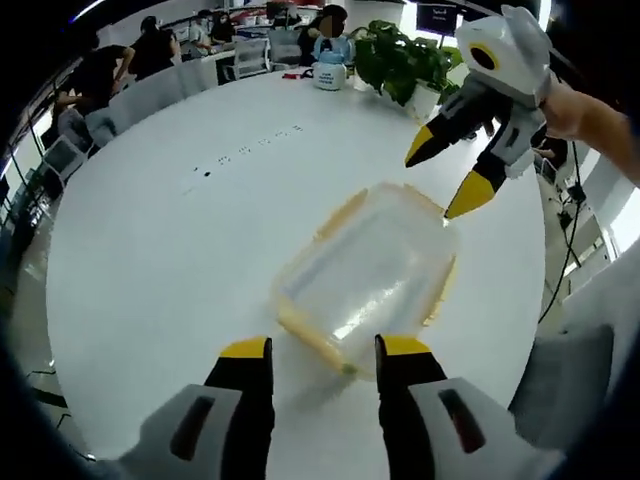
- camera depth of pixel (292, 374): 16.7 cm
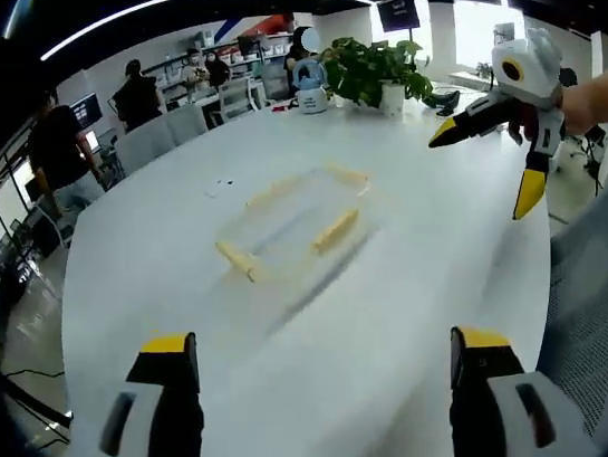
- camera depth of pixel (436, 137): 24.6 cm
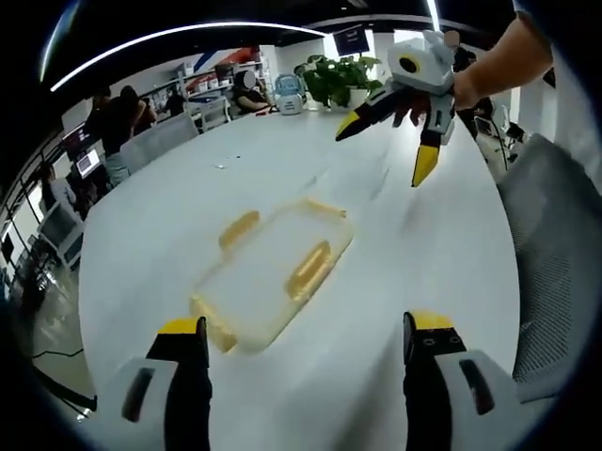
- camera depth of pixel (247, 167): 40.4 cm
